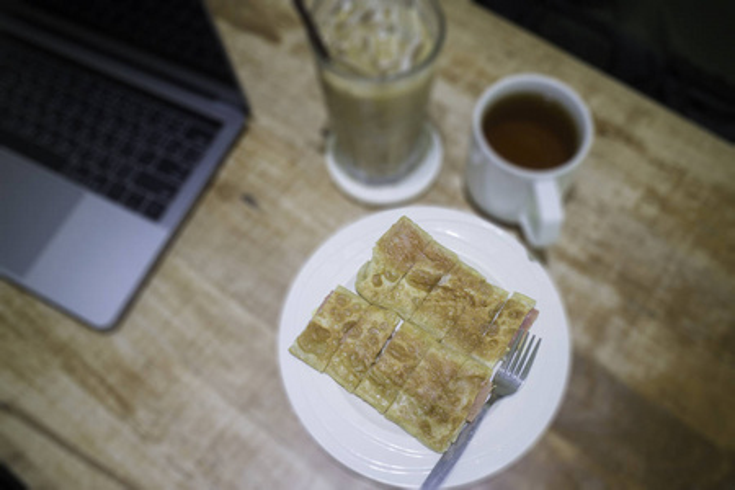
<question>Depth reading at the black coffee in cup @ (531, 131), in inches?</question>
<answer>Close to 20.8 inches.</answer>
<question>Depth reading at the white coffee cup @ (518, 180), in inches?</question>
<answer>Close to 19.4 inches.</answer>
<question>Depth reading at the white saucer, in inches?</question>
<answer>Close to 23.4 inches.</answer>
<question>Depth reading at the coffee cup handle @ (543, 214), in inches?</question>
<answer>Close to 18.7 inches.</answer>
<question>width check, the white coffee cup @ (518, 180) vs 1 inch: is it wider</question>
<answer>Yes</answer>
